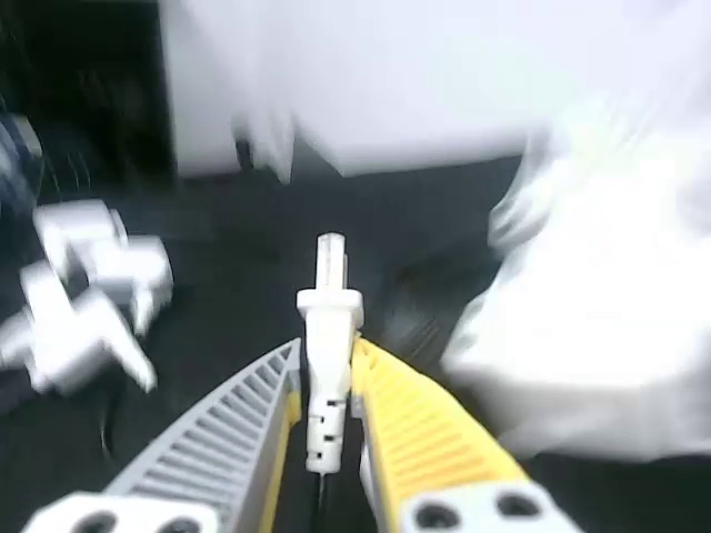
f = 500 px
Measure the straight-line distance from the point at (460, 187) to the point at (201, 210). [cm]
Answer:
29.6 cm.
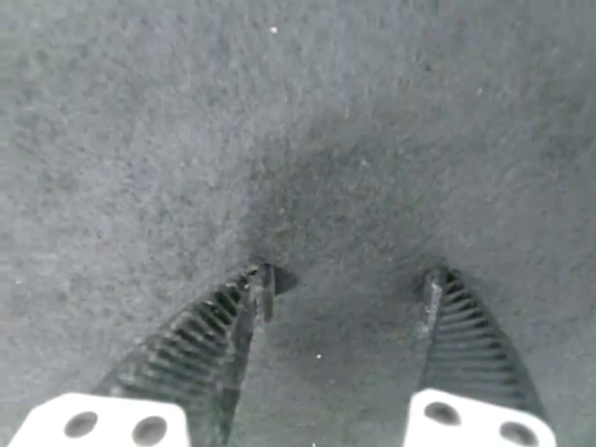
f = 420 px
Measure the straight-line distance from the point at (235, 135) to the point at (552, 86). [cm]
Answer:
9.4 cm.
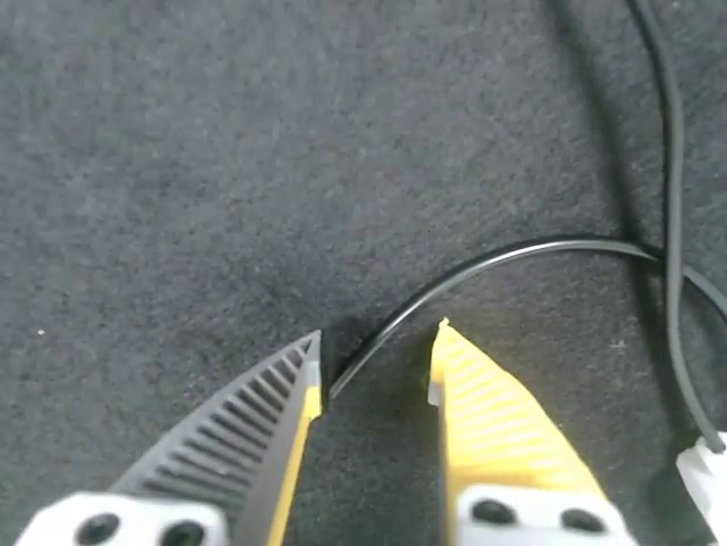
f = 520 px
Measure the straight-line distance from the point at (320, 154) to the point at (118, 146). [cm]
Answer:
4.8 cm.
